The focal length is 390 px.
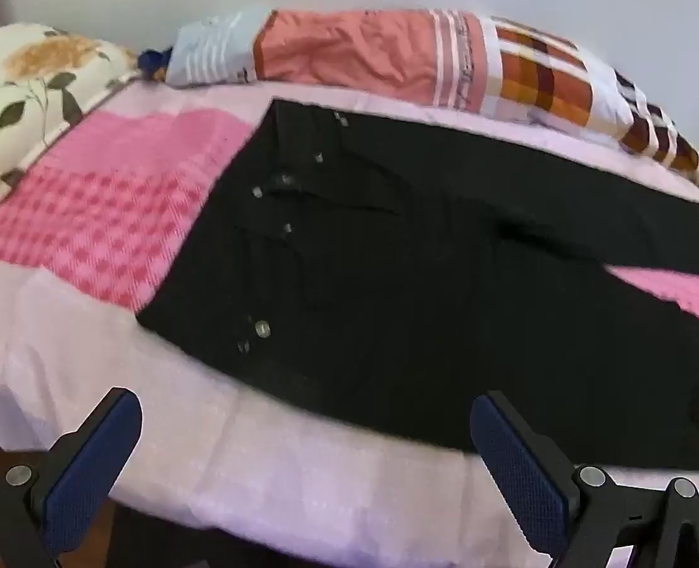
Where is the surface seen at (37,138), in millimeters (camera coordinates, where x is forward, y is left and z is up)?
(374, 414, 198)

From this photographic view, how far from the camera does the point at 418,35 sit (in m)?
0.490

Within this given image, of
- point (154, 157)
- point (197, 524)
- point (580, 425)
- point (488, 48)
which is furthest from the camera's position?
point (488, 48)

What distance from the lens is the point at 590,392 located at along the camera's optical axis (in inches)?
10.27

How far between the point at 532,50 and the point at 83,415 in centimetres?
69.4

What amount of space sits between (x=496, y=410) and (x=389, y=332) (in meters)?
0.180

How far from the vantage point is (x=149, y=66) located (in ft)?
1.661

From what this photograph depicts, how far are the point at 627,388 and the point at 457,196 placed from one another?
0.789ft

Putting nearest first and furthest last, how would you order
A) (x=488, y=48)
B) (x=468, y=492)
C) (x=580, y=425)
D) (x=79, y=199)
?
(x=468, y=492) → (x=580, y=425) → (x=79, y=199) → (x=488, y=48)

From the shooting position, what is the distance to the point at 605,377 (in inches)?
10.63

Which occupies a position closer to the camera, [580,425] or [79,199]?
[580,425]

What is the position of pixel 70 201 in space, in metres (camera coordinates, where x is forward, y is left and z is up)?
(0.346, 0.307, 0.092)

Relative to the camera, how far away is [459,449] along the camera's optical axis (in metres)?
0.235

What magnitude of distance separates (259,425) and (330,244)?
0.150m

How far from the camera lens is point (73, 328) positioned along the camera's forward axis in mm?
253

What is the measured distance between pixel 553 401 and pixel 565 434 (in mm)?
28

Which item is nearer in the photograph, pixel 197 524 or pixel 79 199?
pixel 197 524

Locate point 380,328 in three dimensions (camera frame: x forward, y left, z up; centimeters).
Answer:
(27.9, -2.3, -3.2)

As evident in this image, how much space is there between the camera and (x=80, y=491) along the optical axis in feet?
0.205

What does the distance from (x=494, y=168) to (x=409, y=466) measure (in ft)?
1.107

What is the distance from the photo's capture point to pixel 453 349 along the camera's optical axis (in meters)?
0.276

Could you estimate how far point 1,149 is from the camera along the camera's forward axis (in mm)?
324

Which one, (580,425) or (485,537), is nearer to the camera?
(485,537)
